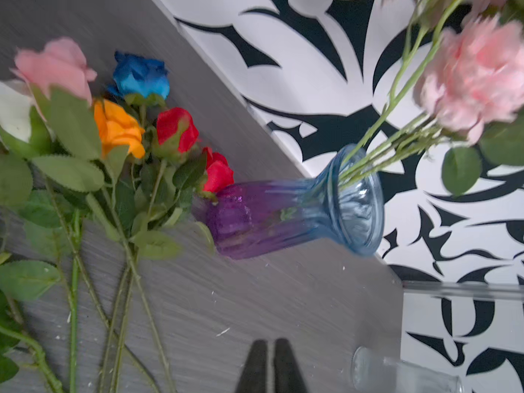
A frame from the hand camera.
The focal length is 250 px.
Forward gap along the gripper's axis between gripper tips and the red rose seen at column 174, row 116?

23.4 cm more.

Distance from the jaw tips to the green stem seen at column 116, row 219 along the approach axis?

16.7 cm more.

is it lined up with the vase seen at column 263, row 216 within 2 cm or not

nope

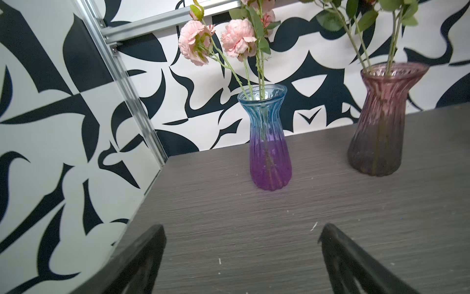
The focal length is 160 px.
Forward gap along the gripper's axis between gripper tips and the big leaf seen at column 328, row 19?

34.7 cm more.

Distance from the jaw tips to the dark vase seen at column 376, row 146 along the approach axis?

24.8 cm more.

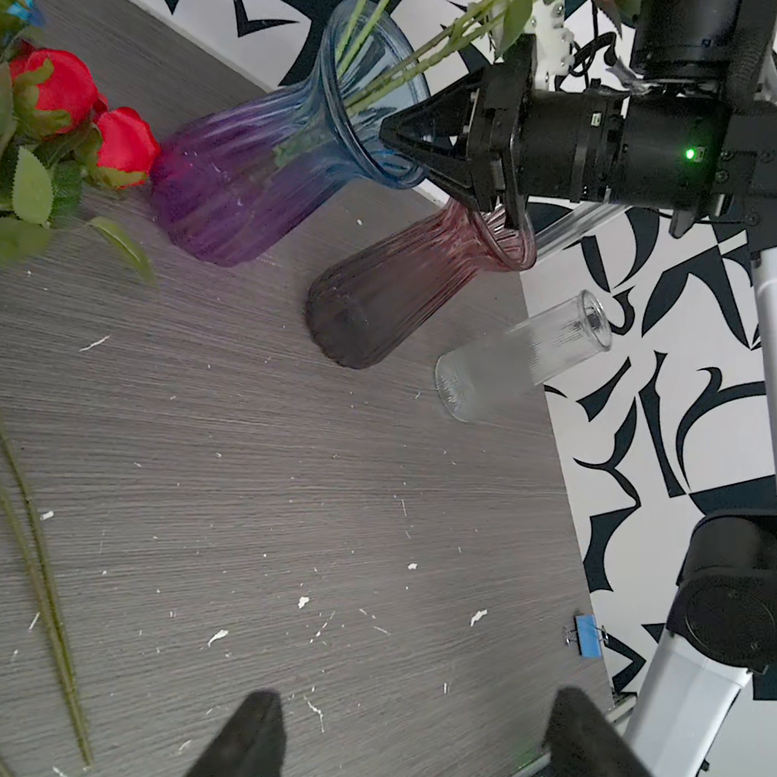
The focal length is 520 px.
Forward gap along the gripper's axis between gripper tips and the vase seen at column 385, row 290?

41.2 cm more.

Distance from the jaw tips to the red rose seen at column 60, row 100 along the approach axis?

34.3 cm more.

